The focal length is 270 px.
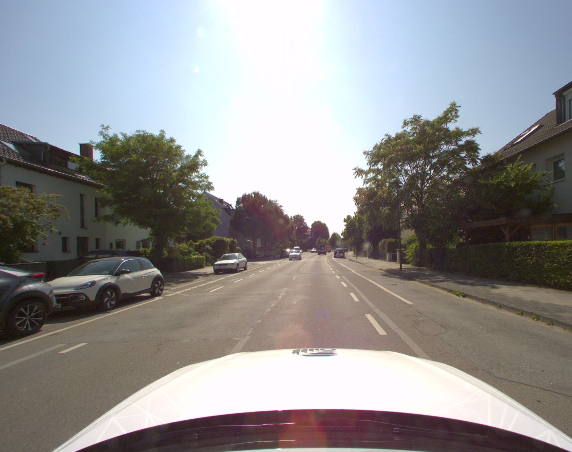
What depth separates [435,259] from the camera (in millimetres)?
15706

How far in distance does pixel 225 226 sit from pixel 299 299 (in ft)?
153

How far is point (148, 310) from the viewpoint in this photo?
22.8 ft

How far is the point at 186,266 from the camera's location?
73.0 feet

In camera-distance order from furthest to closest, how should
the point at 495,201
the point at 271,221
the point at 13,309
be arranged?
the point at 271,221 > the point at 495,201 > the point at 13,309

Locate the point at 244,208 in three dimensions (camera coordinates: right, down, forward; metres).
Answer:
(-7.47, -3.09, 50.58)

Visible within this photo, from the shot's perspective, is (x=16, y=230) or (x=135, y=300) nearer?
(x=135, y=300)

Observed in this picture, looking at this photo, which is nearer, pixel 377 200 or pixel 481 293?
pixel 481 293

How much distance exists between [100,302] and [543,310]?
10896mm

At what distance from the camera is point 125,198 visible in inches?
754

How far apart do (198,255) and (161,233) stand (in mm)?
4174

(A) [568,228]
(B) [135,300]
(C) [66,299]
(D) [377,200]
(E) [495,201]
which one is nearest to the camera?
(C) [66,299]

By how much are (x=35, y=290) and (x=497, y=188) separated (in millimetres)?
17084

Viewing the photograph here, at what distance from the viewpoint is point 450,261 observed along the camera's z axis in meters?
13.8

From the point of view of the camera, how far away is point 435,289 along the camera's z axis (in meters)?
9.20

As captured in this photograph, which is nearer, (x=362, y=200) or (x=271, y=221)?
(x=362, y=200)

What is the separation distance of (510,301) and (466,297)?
143 cm

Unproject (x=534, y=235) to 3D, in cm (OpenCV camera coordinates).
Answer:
(1024, 37, 1012)

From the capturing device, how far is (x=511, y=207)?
41.7 ft

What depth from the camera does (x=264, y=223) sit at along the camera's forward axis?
5002 centimetres

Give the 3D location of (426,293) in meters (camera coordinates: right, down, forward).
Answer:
(4.72, 2.21, 8.39)

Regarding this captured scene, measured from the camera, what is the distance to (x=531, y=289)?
757 centimetres

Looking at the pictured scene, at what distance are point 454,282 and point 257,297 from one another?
311 inches
